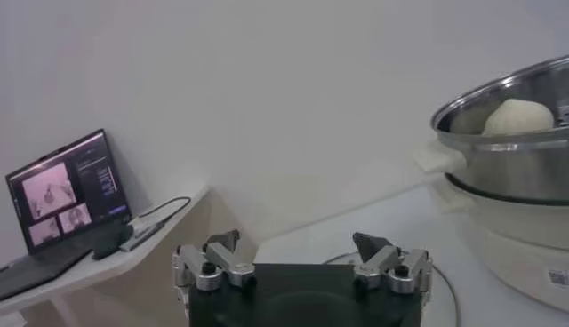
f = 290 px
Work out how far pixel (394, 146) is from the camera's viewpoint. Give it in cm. Maybe 68.5cm.
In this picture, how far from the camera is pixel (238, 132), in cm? Roughly 73.3cm.
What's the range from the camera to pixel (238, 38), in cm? 68.1cm.
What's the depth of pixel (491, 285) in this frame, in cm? Depth: 38.2cm.
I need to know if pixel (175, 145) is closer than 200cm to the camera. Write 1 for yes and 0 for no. 1
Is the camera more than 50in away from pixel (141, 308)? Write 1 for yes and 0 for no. 0
